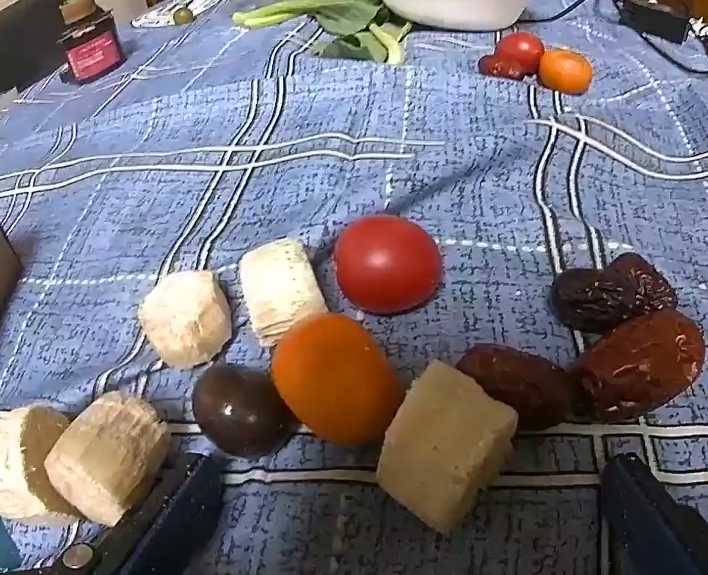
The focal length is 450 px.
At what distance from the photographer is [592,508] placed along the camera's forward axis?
0.09 m

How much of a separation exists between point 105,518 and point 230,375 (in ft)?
0.17

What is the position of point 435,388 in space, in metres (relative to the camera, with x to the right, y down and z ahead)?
(0.017, 0.021, 0.093)

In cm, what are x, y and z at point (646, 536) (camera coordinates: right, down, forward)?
(6.0, 5.2, 6.9)

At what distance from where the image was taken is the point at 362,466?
0.356 feet

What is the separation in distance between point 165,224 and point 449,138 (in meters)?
0.14

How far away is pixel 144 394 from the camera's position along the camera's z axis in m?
0.13

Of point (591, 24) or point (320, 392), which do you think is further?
point (591, 24)

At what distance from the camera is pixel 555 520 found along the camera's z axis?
0.09 m

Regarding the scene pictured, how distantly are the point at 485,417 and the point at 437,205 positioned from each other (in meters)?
0.10

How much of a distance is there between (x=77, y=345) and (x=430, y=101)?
0.662ft

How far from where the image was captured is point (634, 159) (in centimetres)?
18.0

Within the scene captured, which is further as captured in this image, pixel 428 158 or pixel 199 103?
pixel 199 103

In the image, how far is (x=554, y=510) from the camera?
0.311 ft

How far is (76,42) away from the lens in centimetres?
32.1

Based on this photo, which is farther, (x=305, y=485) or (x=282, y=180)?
(x=282, y=180)

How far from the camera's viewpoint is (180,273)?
0.14m
